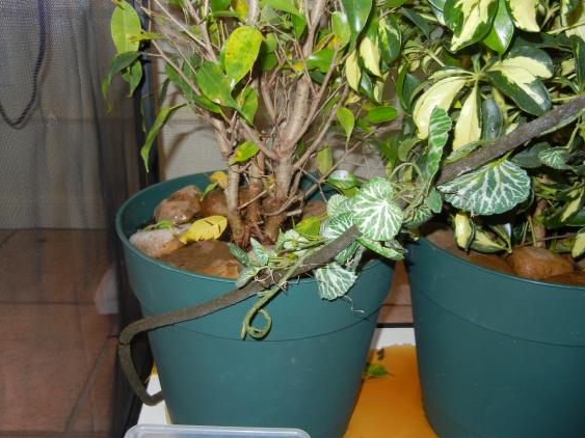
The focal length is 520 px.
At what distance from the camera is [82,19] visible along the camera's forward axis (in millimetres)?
690

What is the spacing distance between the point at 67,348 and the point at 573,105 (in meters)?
0.60

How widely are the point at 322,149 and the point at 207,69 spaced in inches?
11.5

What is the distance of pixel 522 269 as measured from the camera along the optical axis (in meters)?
0.71

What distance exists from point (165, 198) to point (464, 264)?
48 centimetres

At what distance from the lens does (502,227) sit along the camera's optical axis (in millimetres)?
726

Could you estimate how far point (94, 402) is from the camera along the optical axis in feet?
2.38

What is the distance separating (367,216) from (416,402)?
2.01ft

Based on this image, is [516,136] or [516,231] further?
[516,231]

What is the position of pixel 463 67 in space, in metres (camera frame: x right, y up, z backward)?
(0.23, 0.20, -0.70)

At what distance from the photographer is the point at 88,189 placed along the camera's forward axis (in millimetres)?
729

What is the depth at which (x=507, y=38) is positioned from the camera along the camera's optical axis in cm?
51

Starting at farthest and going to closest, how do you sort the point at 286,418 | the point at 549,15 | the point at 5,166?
the point at 286,418 → the point at 549,15 → the point at 5,166

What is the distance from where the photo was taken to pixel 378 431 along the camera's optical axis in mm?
867

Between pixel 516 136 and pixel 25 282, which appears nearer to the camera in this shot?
pixel 516 136

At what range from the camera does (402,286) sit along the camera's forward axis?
127 centimetres

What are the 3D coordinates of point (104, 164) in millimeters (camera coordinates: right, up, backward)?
(-288, 83, -796)

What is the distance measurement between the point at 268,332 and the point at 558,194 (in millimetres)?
419

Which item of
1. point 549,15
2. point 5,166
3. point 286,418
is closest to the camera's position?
point 5,166

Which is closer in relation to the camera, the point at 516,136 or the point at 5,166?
the point at 516,136

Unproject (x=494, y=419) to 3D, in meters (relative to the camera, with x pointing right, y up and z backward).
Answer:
(0.29, -0.29, -0.74)

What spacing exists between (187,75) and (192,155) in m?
0.41

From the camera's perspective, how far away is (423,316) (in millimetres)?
780
